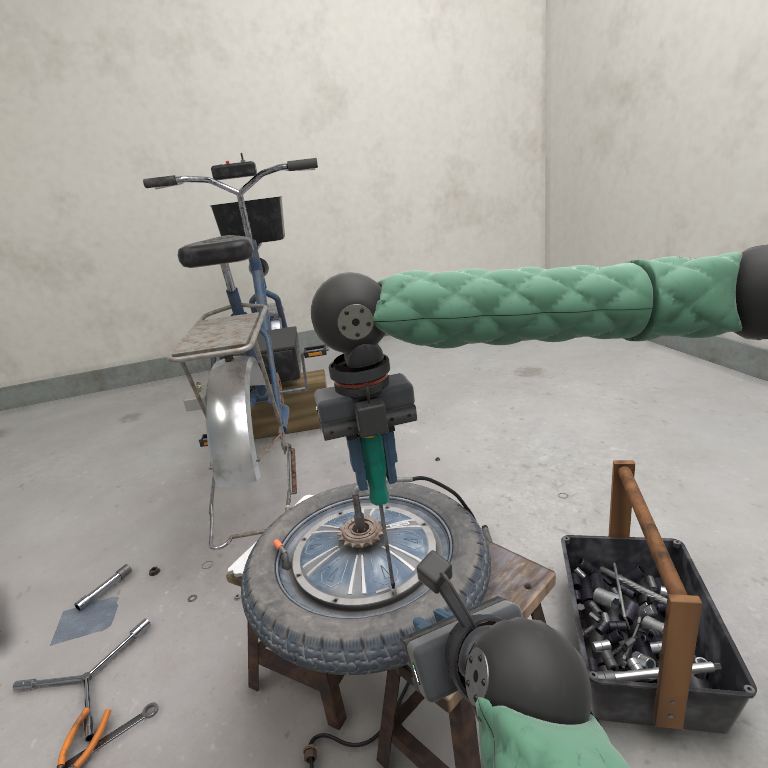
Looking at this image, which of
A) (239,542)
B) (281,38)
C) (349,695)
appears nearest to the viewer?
(349,695)

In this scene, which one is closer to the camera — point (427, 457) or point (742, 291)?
point (742, 291)

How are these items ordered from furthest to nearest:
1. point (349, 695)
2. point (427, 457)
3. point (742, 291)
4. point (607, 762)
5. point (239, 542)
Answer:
point (427, 457)
point (239, 542)
point (349, 695)
point (742, 291)
point (607, 762)

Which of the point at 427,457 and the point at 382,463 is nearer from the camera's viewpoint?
the point at 382,463

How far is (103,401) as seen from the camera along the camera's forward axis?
2601 mm

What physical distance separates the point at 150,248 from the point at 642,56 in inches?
97.31

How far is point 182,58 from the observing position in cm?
237.4

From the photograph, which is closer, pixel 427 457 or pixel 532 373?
pixel 427 457

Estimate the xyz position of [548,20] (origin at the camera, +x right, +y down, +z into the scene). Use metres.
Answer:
(0.890, -1.967, 2.731)

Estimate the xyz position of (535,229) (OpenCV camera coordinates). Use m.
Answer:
(0.943, -0.962, 3.143)

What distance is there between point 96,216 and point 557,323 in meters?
2.626

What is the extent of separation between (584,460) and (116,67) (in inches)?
103.10

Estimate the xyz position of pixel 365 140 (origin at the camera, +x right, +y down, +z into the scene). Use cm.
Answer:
(-9.9, -130.6, 270.8)

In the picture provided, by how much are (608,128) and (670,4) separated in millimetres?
530

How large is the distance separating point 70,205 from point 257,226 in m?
1.081

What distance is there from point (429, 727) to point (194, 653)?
1.717 feet

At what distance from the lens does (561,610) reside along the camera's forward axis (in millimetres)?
1067

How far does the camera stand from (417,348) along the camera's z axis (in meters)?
2.804

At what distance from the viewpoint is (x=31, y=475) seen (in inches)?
75.88

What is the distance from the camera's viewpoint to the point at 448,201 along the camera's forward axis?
115.67 inches

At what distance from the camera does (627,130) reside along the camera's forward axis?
7.745ft

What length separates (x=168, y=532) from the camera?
148.7cm

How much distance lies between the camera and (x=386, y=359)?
1.877ft
